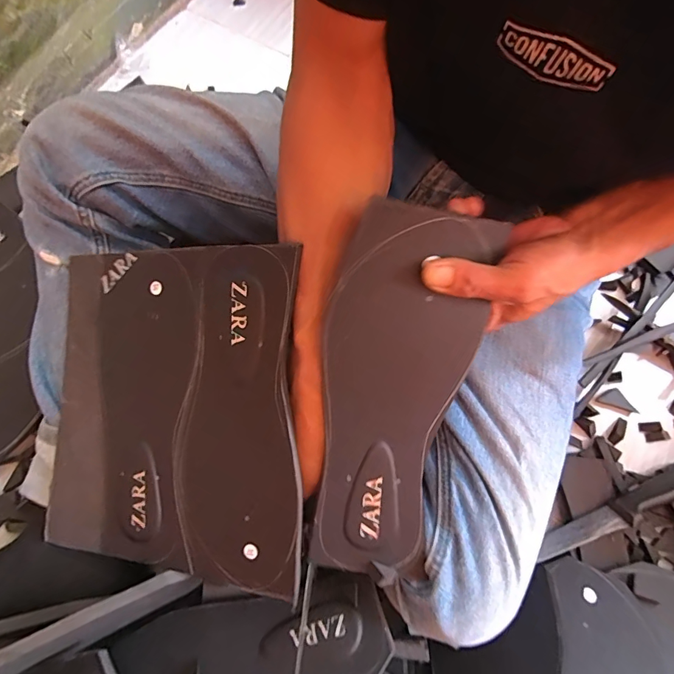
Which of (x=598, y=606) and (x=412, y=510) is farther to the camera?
(x=598, y=606)

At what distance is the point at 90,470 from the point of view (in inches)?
13.57

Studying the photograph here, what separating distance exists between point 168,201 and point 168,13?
1.599 feet

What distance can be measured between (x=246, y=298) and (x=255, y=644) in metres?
0.279

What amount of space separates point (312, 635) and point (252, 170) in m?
0.407

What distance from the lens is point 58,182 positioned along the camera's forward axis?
0.352 metres

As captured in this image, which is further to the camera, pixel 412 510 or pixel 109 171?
pixel 109 171

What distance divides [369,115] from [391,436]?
0.723 ft

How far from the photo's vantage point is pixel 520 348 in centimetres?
35.0

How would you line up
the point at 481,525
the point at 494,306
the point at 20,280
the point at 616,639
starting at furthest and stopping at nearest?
the point at 20,280 → the point at 616,639 → the point at 481,525 → the point at 494,306

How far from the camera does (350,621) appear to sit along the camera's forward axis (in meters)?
0.324

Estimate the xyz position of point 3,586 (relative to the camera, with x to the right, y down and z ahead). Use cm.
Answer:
(-28.3, 21.1, 34.4)

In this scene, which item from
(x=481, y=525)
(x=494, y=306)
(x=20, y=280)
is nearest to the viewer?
(x=494, y=306)

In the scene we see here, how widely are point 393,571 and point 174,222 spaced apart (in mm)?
364

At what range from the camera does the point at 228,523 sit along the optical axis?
307 millimetres

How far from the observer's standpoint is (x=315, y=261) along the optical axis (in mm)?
280

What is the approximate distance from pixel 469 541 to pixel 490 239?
212 mm

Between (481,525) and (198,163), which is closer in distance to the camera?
(481,525)

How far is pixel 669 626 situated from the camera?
0.340 metres

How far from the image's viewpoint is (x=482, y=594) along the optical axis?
0.285 m

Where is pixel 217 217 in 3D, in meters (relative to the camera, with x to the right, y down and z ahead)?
(-0.120, -0.120, 0.407)

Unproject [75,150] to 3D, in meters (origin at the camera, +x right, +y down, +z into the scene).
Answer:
(-0.227, -0.161, 0.351)

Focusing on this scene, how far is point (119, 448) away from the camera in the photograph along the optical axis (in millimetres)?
338
